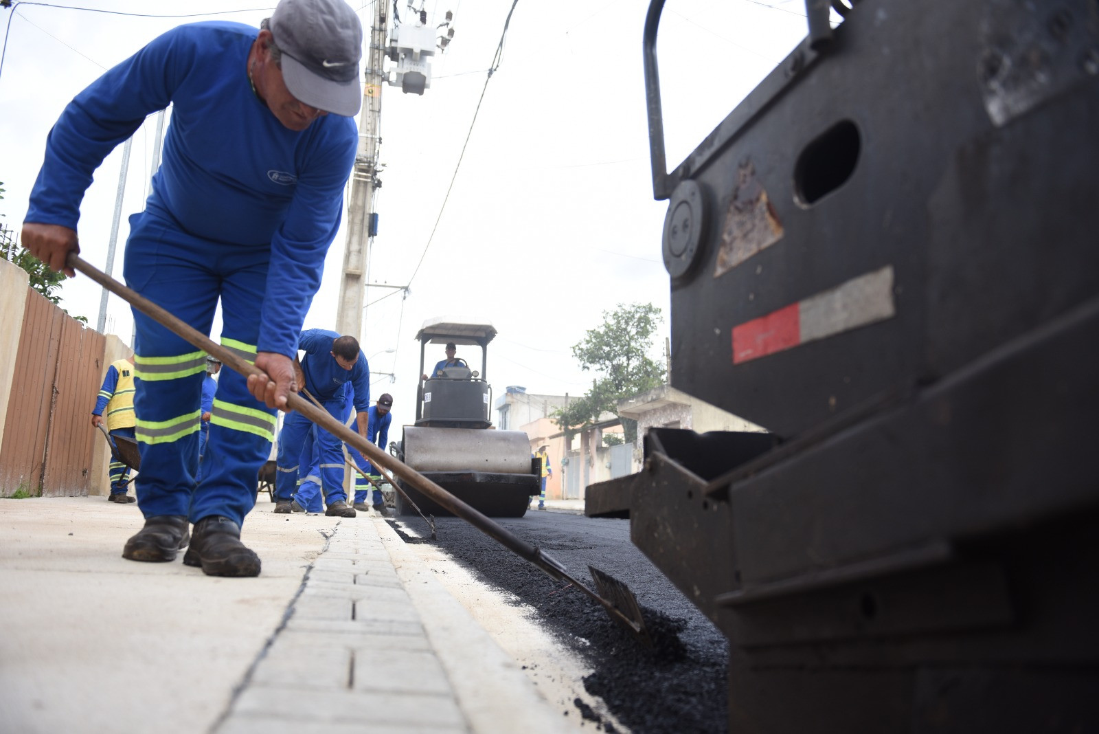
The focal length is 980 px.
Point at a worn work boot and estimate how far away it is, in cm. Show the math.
Pixel: (221, 550)
Endpoints: (195, 533), (258, 572)
Size in the image = sqrt((258 - 195)**2 + (572 - 533)**2) = 74 px
Actual size ~ 24.5 cm
Depth = focal length * actual size / size in the image = 980 * 24.5 / 74 = 324.5 cm
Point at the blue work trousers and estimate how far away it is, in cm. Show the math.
Pixel: (185, 372)
Endpoints: (185, 233), (205, 517)
Size in the image = sqrt((205 - 185)**2 + (517 - 233)**2) = 285 px
Actual size ~ 104.6 cm
Depth = focal length * actual size / size in the image = 980 * 104.6 / 285 = 359.7 cm
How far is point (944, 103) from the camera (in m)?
1.87
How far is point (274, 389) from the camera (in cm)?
336.0
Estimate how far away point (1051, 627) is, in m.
1.69
